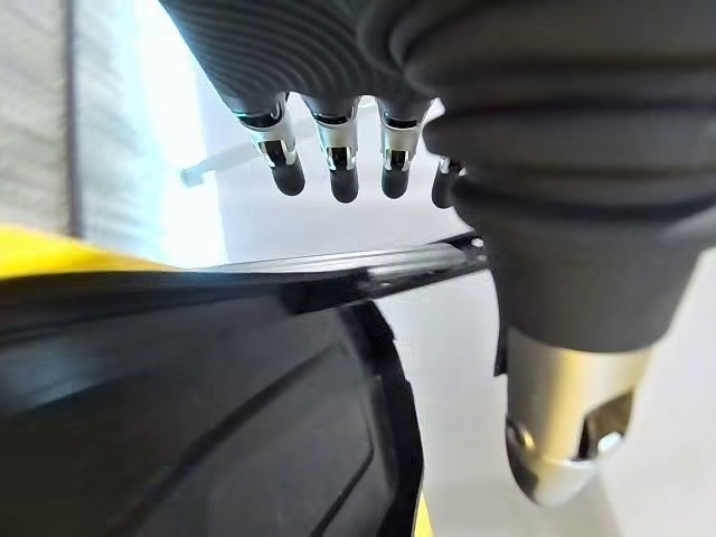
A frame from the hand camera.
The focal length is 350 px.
From the viewpoint of this photo, pixel x=568, y=269 is 6 cm away.
Of the two, pixel x=594, y=187 and pixel x=113, y=310, the farther is pixel x=113, y=310.
Comparing pixel x=356, y=59 and pixel x=677, y=270, the more distant object is pixel x=356, y=59.
